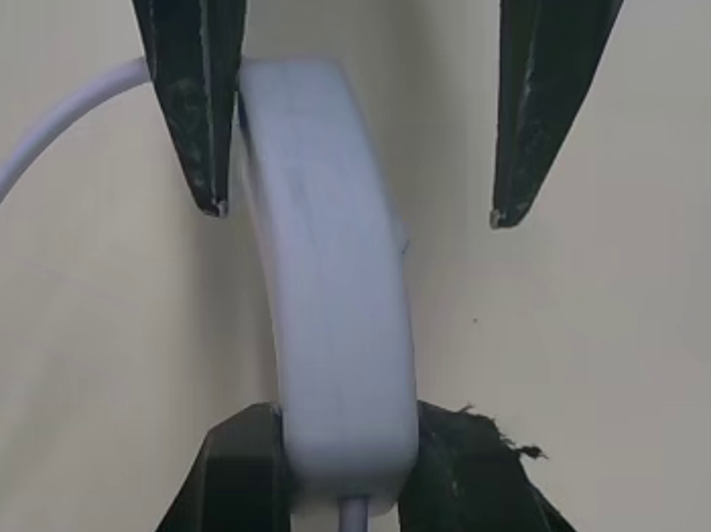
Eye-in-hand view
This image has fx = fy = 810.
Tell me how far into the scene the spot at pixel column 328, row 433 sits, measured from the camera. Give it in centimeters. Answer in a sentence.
From where the picture was taken, the spot at pixel column 328, row 433 is about 7.4 cm away.
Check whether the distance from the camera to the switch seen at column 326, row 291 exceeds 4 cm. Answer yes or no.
yes
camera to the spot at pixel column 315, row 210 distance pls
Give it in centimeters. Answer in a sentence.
Relative to the camera, the spot at pixel column 315, row 210 sits at a depth of 8.6 cm.
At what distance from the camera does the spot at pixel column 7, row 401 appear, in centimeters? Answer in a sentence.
The depth of the spot at pixel column 7, row 401 is 17.5 cm.
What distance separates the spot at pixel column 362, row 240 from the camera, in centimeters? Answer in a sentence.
The z-distance from the camera to the spot at pixel column 362, row 240 is 8.5 cm.
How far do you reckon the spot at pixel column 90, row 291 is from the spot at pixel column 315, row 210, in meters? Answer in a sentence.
distance from the spot at pixel column 90, row 291 to the spot at pixel column 315, row 210 is roughly 0.119 m
